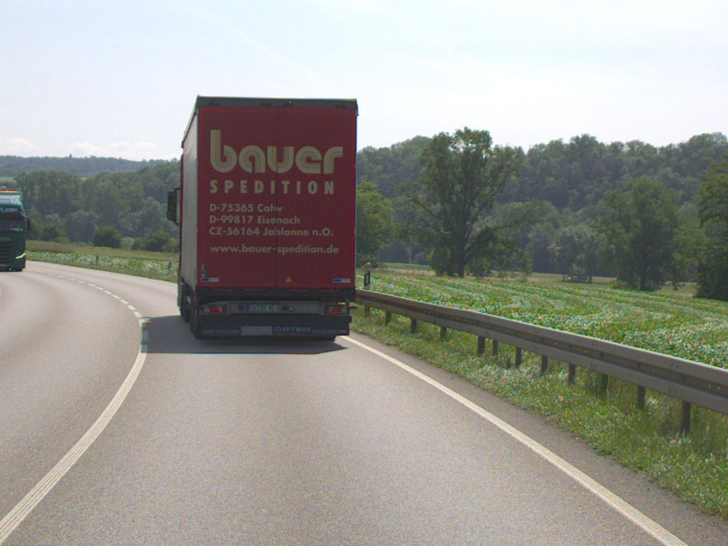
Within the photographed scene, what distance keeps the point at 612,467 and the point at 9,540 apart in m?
5.63

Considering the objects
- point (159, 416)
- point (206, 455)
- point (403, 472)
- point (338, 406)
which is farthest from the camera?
point (338, 406)

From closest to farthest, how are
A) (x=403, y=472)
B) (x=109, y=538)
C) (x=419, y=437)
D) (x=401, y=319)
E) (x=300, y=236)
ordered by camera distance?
(x=109, y=538)
(x=403, y=472)
(x=419, y=437)
(x=300, y=236)
(x=401, y=319)

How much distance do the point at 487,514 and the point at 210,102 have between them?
22678mm

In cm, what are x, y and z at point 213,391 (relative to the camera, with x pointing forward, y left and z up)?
(2405, 159, -124)

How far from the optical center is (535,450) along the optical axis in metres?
17.6

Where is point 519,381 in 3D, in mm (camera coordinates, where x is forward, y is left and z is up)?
(25076, -1712, -1175)

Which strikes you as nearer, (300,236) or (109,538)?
(109,538)

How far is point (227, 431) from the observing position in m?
19.0

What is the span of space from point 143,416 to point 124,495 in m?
6.42

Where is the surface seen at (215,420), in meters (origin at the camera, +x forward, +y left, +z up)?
(19.98, 1.30, -1.28)

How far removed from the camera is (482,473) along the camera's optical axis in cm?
1593

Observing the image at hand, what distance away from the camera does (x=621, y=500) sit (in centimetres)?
1413

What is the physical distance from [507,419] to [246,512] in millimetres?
7445

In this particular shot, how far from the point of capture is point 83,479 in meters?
15.1

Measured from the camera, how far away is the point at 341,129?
35.4 m

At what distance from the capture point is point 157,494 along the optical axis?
1421 centimetres

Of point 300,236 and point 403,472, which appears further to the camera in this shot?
point 300,236

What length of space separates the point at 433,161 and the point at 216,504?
21888mm

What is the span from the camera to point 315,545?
464 inches

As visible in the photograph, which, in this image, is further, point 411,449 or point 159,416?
point 159,416

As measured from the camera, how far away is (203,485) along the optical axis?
1477 cm

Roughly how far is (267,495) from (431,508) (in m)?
1.18
